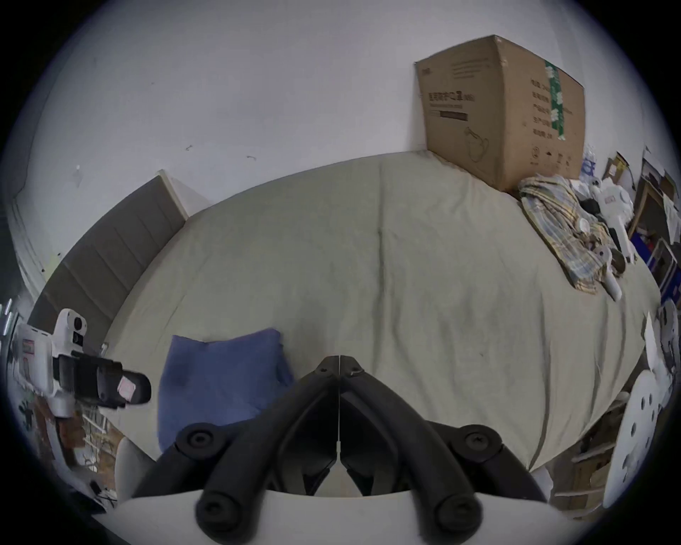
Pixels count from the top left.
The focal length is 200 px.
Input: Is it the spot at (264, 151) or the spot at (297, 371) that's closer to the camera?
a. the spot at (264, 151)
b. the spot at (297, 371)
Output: b
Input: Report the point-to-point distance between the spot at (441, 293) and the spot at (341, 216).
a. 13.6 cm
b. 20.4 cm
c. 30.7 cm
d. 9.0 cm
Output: c
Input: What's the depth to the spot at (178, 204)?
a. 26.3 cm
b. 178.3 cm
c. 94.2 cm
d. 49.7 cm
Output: c
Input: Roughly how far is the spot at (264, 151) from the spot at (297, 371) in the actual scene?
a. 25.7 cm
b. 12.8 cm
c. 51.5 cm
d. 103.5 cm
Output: d
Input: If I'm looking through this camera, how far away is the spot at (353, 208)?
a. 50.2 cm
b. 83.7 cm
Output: a
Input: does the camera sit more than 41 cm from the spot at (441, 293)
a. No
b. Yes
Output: a
